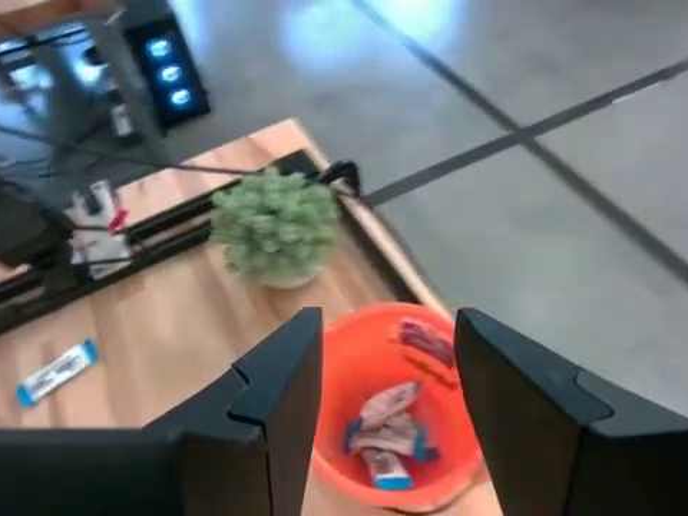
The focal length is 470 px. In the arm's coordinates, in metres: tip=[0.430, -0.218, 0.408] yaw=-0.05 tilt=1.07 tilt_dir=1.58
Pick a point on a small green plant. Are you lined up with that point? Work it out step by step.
Small green plant: at (277, 225)
Where the gripper would land if lowered vertically: below the picture
Gap right in the picture: about -0.127 m
Gap up in the picture: about 0.305 m
Picture right, in the arm's axes = (cos(yaw), sin(yaw)) = (cos(-0.05), sin(-0.05)) = (0.999, -0.050)
Picture up, in the arm's axes = (-sin(yaw), cos(yaw)) = (0.050, 0.999)
Move = gap right * picture right + gap up * picture up = -0.127 * (0.999, -0.050) + 0.305 * (0.050, 0.999) = (-0.112, 0.311) m
New position = tip + move = (0.430, -0.218) + (-0.112, 0.311) = (0.318, 0.093) m
Distance to move = sqrt((-0.112)^2 + 0.311^2) = 0.331 m
Lined up (within 0.02 m)? 0.331 >= 0.02, so no
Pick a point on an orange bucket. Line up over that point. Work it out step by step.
Orange bucket: at (389, 417)
Where the gripper would land if lowered vertically: below the picture
Gap right in the picture: about -0.015 m
Gap up in the picture: about 0.122 m
Picture right, in the arm's axes = (cos(yaw), sin(yaw)) = (cos(-0.05), sin(-0.05)) = (0.999, -0.050)
Picture up, in the arm's axes = (-sin(yaw), cos(yaw)) = (0.050, 0.999)
Move = gap right * picture right + gap up * picture up = -0.015 * (0.999, -0.050) + 0.122 * (0.050, 0.999) = (-0.009, 0.123) m
New position = tip + move = (0.430, -0.218) + (-0.009, 0.123) = (0.421, -0.095) m
Distance to move = sqrt((-0.009)^2 + 0.123^2) = 0.123 m
Lined up before the move (within 0.02 m)? 0.123 >= 0.02, so no
